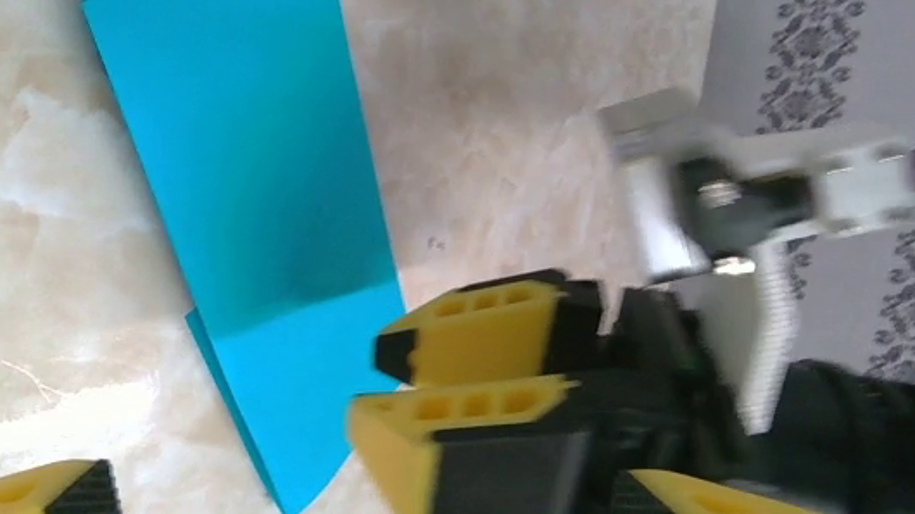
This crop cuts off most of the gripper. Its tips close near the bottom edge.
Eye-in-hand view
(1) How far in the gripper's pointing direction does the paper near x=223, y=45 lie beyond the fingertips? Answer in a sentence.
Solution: Looking down the gripper's axis, the fingertips are behind the paper near x=223, y=45 by 0.135 m.
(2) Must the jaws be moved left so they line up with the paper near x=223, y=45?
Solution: Yes
